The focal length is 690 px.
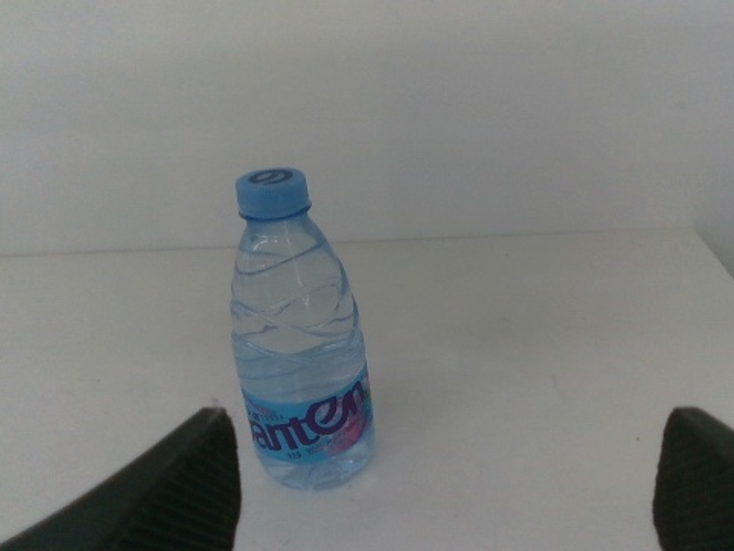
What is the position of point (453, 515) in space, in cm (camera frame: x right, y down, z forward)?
(4.3, 11.9, 34.2)

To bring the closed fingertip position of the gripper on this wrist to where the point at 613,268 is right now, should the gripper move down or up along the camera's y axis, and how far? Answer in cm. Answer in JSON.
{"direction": "up", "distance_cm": 3.8}

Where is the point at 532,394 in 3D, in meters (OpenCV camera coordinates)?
(0.103, 0.074, 0.426)

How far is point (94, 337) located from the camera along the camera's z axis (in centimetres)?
53.8

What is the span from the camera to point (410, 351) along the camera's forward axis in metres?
0.482

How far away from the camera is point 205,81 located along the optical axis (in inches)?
23.75

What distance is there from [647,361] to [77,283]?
0.481m

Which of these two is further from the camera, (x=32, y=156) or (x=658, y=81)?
(x=32, y=156)

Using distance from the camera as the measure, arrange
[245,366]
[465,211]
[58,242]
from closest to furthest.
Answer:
[245,366] → [465,211] → [58,242]

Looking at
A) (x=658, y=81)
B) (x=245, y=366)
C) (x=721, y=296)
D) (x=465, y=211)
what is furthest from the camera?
(x=465, y=211)

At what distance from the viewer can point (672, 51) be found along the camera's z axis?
0.553 metres

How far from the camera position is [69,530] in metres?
0.081

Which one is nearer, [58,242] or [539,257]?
[539,257]

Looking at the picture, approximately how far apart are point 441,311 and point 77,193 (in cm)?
37.2

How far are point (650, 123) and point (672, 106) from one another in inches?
0.83

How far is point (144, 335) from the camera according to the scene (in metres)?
0.534

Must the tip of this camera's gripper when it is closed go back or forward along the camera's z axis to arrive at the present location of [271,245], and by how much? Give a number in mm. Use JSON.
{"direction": "forward", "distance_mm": 198}

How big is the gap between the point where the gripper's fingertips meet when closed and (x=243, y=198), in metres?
0.216

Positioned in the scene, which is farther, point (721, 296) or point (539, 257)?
point (539, 257)

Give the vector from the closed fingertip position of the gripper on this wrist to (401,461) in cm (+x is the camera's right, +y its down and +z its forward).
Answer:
(0.6, 7.0, 26.2)

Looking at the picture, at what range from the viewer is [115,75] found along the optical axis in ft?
2.000

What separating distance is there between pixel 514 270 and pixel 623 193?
128mm

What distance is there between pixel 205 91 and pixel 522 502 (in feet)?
1.432

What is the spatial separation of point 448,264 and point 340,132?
0.150m

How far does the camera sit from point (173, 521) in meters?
0.094

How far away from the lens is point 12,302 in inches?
23.93

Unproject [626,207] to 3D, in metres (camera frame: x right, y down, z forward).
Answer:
(0.236, -0.062, 0.619)
